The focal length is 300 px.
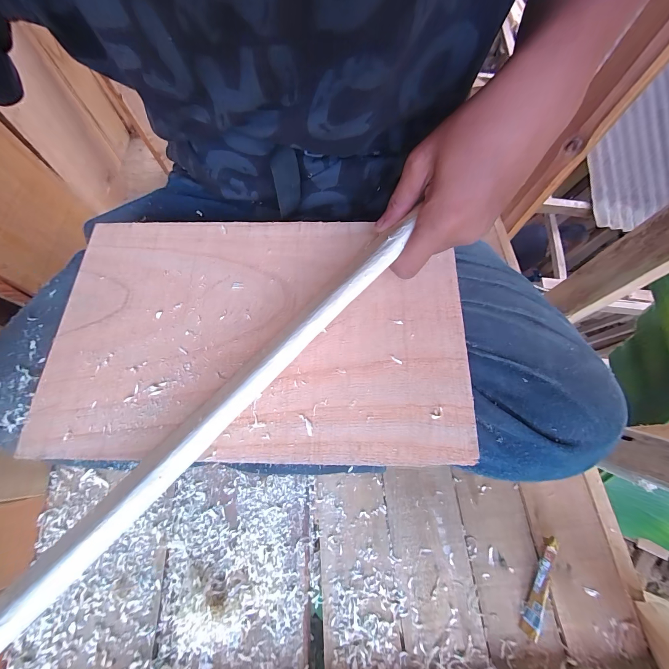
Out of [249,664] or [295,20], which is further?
[249,664]

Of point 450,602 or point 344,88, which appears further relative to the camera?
point 450,602

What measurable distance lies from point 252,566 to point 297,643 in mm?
91

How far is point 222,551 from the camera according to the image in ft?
1.21

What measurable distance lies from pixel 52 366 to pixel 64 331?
30 millimetres

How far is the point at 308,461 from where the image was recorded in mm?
208

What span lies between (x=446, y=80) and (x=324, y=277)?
175 millimetres

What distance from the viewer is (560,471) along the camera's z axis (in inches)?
8.87

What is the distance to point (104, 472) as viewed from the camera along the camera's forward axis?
15.57 inches

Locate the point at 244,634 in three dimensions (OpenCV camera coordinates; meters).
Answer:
(-0.100, 0.332, 0.337)

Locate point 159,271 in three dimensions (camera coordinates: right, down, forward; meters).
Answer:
(-0.154, -0.055, 0.268)

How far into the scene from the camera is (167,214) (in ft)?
1.12

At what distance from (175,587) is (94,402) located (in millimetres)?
272

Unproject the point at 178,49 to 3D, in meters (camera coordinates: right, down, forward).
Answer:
(-0.102, -0.187, 0.199)

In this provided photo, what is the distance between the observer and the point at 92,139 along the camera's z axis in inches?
20.14

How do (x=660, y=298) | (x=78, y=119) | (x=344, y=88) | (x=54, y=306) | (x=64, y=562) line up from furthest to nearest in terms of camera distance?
(x=660, y=298) → (x=78, y=119) → (x=54, y=306) → (x=344, y=88) → (x=64, y=562)

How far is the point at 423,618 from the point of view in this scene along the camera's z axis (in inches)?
13.58

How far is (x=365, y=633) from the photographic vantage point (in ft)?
1.10

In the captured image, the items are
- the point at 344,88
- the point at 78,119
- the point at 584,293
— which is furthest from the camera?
the point at 78,119

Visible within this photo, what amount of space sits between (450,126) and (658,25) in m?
0.34

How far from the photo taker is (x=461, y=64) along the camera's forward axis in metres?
0.22

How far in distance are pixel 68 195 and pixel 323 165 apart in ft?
1.36
